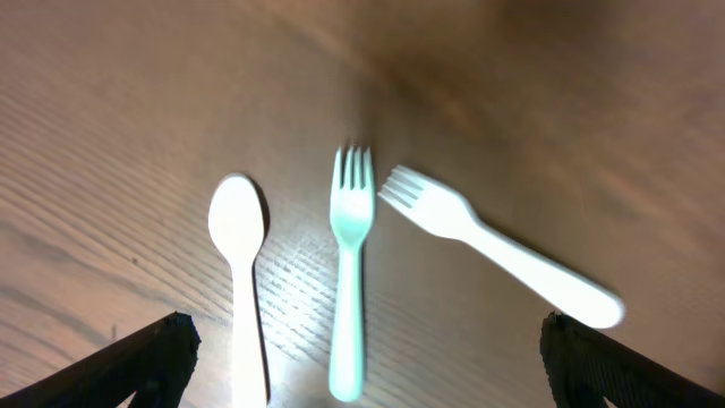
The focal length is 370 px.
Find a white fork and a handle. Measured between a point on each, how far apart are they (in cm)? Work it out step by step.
White fork: at (421, 197), depth ~ 21.8 cm
Handle: at (348, 338), depth ~ 23.1 cm
Gap across the image ~ 9.8 cm
Depth gap = 23.1 - 21.8 = 1.3 cm
Straight-line distance = sqrt(gap across the image**2 + depth gap**2) = sqrt(9.8**2 + 1.3**2) = 9.9 cm
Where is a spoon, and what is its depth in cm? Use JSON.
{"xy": [235, 209], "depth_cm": 22.5}
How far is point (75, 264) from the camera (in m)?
0.24
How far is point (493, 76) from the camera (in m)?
0.21
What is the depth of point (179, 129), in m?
0.22
